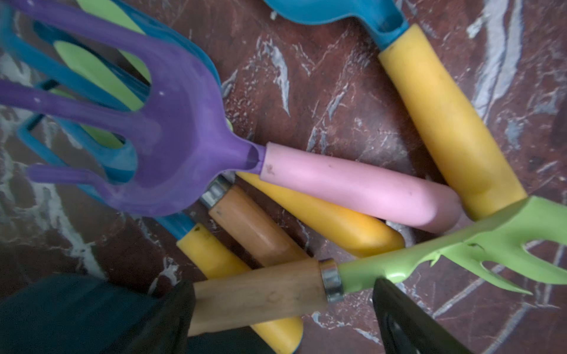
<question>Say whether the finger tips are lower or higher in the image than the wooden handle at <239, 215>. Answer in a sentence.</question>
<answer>In the image, the finger tips appear lower than the wooden handle at <239, 215>.</answer>
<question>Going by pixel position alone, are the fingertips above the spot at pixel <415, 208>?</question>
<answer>No.</answer>
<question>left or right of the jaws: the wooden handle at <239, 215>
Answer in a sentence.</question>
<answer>To bring the tool in line with the wooden handle at <239, 215>, nudge it left.</answer>
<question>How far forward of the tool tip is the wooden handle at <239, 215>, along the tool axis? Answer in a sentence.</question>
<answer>The fingertips would draw even with the wooden handle at <239, 215> after a forward move of 2.8 cm.</answer>
